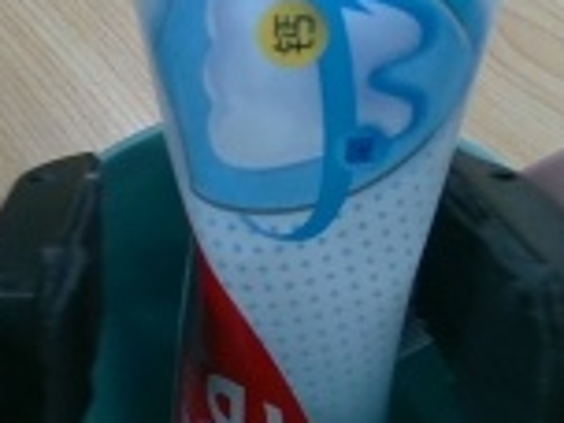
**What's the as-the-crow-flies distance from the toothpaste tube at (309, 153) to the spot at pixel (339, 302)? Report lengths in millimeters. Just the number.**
16

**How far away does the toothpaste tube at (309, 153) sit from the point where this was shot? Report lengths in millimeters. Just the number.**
65

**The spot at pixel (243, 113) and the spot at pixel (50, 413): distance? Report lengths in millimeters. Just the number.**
32

